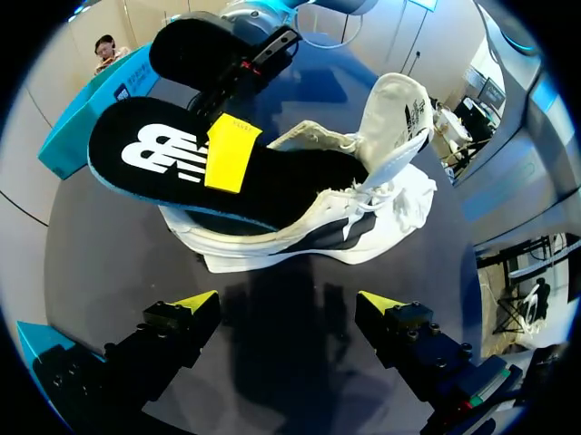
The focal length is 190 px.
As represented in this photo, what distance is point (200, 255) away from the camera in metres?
0.201

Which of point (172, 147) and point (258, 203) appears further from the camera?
point (258, 203)

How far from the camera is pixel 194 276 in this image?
0.633ft

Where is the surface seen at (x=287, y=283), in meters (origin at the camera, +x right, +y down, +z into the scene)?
(-0.002, 0.065, 0.197)

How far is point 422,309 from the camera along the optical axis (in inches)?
2.80

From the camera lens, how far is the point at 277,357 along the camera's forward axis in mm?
167

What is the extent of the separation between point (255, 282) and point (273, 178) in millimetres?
122

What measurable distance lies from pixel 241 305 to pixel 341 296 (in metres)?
0.108

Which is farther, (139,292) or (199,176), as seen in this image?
(139,292)

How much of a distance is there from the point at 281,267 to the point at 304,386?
0.144 m

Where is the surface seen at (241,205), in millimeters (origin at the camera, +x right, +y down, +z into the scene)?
(-27, -9, 104)

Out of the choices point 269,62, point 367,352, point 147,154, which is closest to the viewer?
point 147,154

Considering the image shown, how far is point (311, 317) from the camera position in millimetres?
184

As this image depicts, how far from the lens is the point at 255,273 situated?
0.652 ft

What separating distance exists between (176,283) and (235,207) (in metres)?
0.156

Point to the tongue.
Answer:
(396, 112)

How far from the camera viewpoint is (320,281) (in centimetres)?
19.9

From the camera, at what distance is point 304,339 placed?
175 millimetres
